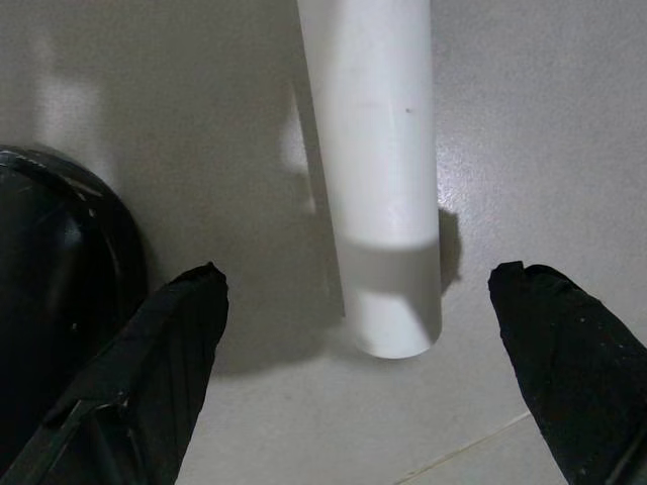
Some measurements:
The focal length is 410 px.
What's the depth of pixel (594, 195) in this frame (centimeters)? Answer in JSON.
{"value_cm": 12.2}
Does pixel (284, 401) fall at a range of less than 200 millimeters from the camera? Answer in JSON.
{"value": true}
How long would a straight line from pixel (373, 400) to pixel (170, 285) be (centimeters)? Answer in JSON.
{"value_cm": 8.9}
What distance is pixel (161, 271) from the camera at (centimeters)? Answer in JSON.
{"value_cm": 13.0}
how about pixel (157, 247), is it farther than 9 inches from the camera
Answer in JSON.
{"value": false}
